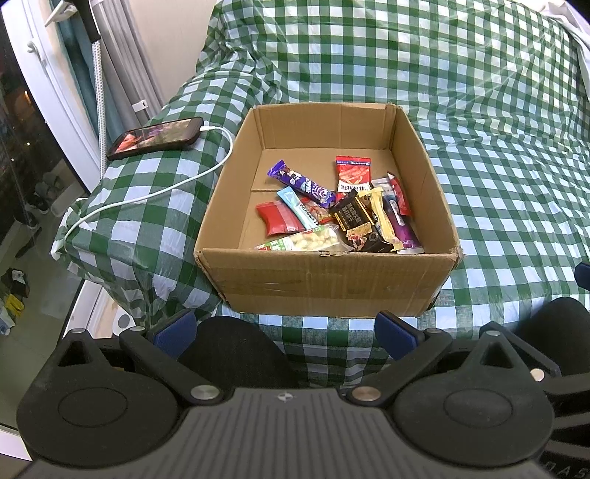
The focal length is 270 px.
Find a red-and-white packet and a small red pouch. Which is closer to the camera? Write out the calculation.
Red-and-white packet: at (352, 174), depth ~ 45.3 cm
Small red pouch: at (278, 218), depth ~ 40.8 cm
Compare the depths: 40.8 < 45.3
Closer: small red pouch
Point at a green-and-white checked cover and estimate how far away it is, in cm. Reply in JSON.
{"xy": [497, 177], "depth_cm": 46.7}
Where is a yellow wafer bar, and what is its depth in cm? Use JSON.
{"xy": [381, 214], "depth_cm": 37.0}
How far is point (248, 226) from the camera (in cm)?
42.5
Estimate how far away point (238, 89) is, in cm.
53.3
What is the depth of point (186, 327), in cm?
11.9
